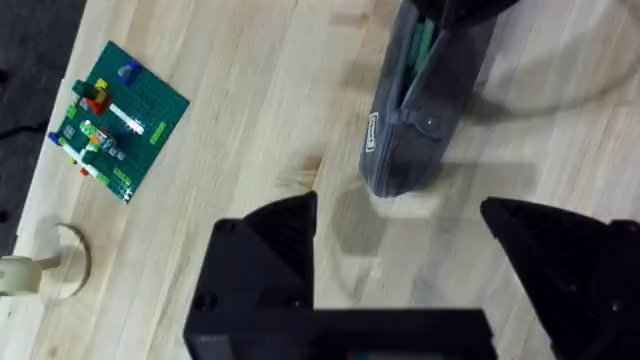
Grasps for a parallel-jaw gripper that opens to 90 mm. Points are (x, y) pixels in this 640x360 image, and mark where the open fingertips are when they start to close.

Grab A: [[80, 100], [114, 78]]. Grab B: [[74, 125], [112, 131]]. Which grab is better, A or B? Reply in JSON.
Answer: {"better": "A", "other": "misses"}

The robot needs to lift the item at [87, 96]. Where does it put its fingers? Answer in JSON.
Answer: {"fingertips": [[83, 100], [114, 96]]}

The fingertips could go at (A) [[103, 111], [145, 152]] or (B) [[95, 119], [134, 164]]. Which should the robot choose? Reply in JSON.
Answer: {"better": "B", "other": "slips"}

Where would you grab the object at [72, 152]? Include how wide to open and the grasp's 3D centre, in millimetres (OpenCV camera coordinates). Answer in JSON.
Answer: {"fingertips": [[85, 175], [123, 123]], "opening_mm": 90, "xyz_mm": [-278, -44, 476]}

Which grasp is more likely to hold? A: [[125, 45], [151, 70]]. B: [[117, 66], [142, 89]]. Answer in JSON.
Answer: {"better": "B", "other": "slips"}

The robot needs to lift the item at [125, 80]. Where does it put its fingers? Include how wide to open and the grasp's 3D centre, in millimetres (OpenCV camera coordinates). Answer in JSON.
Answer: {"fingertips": [[117, 64], [146, 83]], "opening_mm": 57, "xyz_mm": [-247, -146, 486]}

